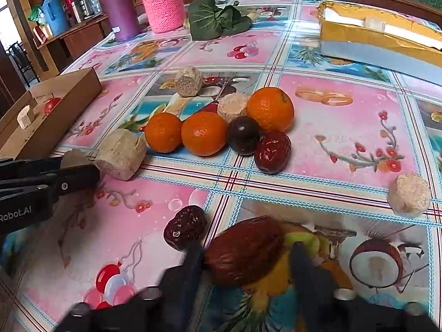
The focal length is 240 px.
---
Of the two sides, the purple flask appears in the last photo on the left.
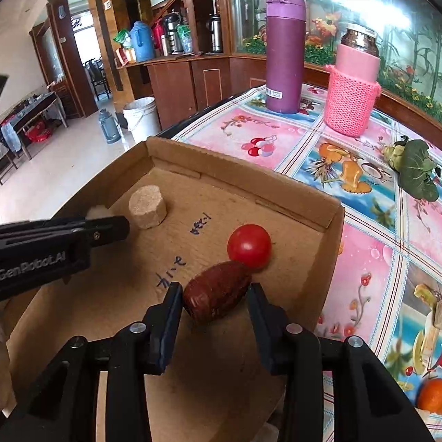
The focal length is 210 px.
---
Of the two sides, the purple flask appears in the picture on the right.
